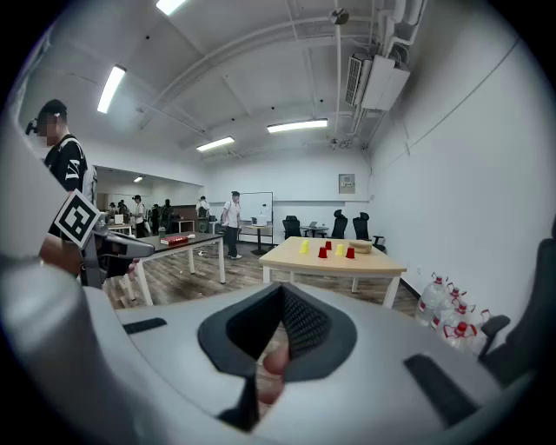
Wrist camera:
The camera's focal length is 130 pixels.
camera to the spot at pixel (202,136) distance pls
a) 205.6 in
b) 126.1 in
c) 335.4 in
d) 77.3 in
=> b
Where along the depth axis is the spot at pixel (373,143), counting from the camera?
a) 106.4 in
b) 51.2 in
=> a
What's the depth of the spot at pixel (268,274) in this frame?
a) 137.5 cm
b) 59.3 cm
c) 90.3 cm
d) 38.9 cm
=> c
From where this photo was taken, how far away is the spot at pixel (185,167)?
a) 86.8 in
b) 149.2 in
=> b
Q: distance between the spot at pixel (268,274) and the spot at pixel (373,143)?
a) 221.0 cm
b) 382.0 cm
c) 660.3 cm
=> b
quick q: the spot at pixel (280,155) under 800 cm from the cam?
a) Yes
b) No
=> a
